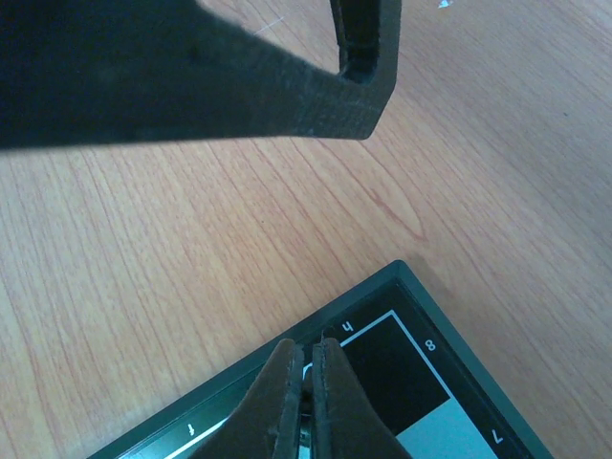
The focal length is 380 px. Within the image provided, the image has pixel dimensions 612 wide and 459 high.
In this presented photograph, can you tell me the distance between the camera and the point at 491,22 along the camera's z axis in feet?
0.622

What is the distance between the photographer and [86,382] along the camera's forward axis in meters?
0.151

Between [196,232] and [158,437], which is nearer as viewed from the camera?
[158,437]

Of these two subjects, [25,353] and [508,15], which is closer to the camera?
[25,353]

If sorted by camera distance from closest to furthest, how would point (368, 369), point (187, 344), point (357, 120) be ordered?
point (357, 120) < point (368, 369) < point (187, 344)

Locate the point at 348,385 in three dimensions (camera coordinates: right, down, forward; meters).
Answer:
(0.007, 0.028, 0.066)

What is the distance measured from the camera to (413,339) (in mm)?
126

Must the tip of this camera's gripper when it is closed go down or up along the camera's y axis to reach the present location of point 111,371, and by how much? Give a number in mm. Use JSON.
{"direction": "down", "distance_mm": 24}

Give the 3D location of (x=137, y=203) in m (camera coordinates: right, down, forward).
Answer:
(-0.081, -0.012, 0.178)

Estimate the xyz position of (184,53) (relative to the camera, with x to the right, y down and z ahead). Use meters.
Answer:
(-0.009, -0.013, 0.027)

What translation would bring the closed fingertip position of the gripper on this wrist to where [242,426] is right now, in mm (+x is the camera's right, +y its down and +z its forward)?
(-10, -5, -42)

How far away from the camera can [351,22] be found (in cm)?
6.1

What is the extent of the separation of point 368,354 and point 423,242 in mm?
54

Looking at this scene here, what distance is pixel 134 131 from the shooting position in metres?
0.027

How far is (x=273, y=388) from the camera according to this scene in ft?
0.211

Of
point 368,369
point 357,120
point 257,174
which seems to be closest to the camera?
point 357,120

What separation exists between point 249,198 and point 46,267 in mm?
100

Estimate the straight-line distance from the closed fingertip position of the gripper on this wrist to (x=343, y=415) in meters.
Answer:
0.039

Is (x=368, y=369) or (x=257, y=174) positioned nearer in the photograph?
(x=368, y=369)

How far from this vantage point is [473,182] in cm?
16.1

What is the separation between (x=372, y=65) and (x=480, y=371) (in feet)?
0.340

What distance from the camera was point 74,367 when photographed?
0.154 m

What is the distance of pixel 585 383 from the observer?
0.423 feet

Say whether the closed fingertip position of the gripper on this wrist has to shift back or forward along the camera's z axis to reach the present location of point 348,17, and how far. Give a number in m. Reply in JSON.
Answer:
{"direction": "back", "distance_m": 0.035}

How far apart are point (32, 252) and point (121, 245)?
4.5cm

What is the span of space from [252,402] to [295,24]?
0.203 m

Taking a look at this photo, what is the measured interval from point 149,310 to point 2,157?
0.128m
